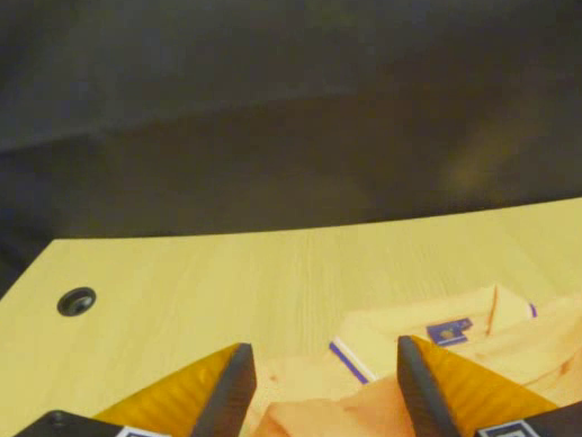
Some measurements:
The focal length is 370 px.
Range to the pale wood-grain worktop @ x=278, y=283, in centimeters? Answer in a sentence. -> Looking through the camera, the pale wood-grain worktop @ x=278, y=283 is about 35.2 cm away.
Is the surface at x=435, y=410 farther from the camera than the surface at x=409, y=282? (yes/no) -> No.
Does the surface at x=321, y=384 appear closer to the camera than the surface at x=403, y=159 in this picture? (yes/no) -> Yes.
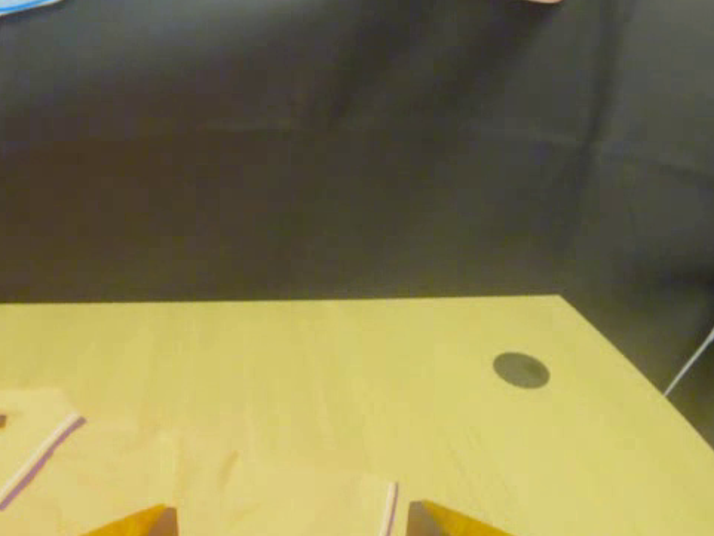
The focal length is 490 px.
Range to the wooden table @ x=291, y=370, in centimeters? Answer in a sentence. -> Looking through the camera, the wooden table @ x=291, y=370 is about 37.2 cm away.
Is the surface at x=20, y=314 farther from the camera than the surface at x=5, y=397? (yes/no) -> Yes.
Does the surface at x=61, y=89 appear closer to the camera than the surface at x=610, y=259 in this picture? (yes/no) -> Yes.
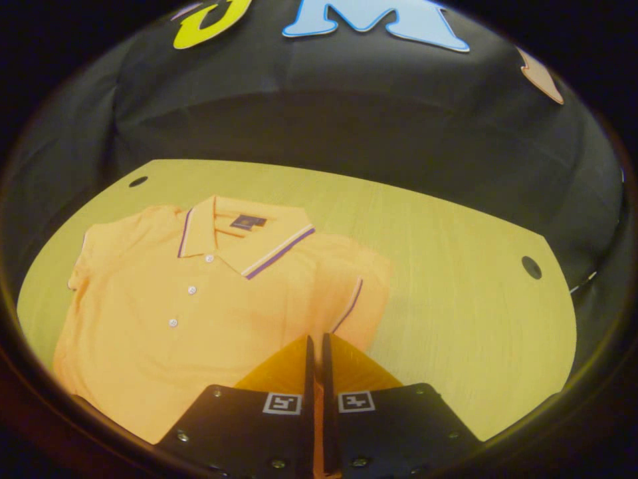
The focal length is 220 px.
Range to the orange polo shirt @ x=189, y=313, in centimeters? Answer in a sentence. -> Looking through the camera, the orange polo shirt @ x=189, y=313 is about 15.5 cm away.
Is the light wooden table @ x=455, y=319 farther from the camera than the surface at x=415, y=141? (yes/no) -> No.
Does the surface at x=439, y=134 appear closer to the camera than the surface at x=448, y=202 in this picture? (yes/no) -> Yes.
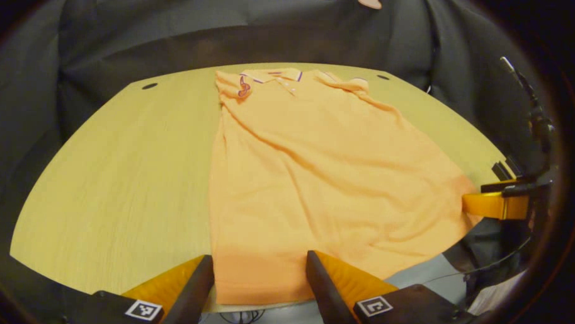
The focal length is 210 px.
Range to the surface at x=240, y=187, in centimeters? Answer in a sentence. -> Looking through the camera, the surface at x=240, y=187 is about 21.6 cm away.
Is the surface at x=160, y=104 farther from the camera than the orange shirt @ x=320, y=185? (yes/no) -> Yes.
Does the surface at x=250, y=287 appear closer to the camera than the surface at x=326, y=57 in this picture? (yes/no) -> Yes.
